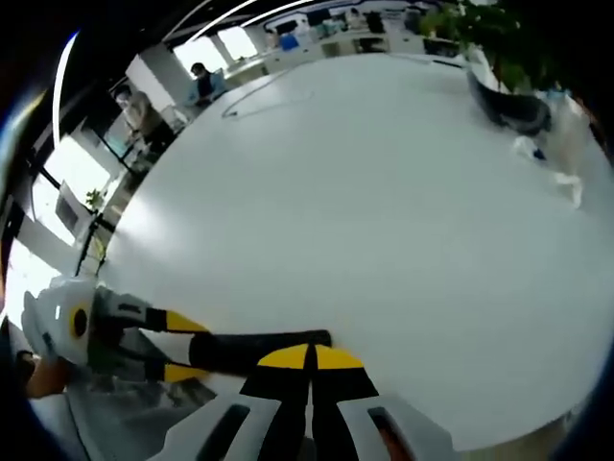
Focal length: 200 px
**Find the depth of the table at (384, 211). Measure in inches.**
About 7.3 in.

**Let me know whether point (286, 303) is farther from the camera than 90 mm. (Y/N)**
Y.

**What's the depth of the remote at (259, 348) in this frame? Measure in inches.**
About 6.0 in.

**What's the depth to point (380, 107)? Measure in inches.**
About 11.0 in.

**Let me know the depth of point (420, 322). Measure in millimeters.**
About 131 mm.

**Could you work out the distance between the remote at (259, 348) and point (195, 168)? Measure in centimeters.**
About 43.2 cm.

